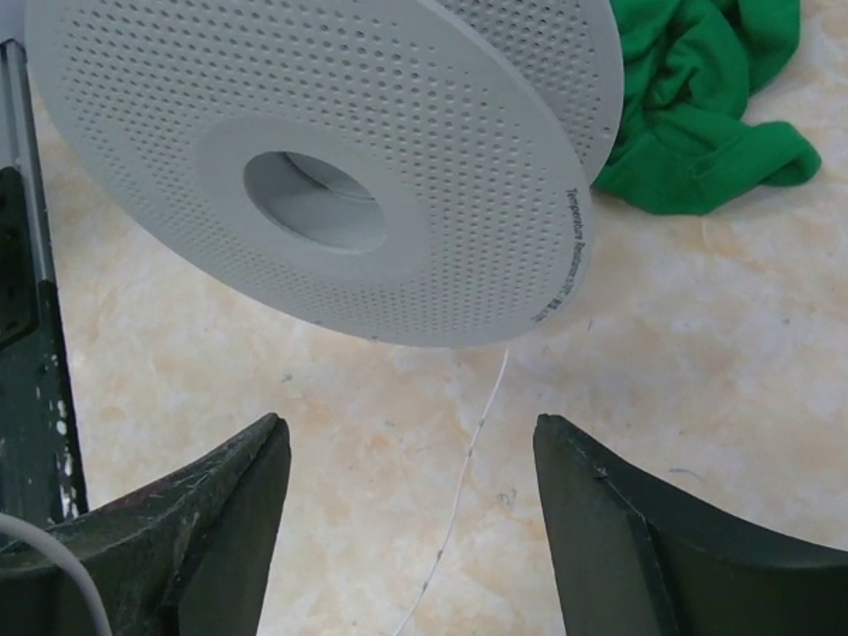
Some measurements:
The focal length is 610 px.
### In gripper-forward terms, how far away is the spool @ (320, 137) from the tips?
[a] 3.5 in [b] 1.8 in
[a]

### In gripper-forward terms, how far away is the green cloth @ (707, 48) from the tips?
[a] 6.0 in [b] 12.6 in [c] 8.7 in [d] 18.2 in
[b]

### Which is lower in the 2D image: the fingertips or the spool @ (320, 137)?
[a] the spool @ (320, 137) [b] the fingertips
[b]

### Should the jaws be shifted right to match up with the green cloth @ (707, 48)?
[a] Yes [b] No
[a]

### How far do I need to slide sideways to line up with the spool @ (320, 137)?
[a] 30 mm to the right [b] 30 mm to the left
[b]

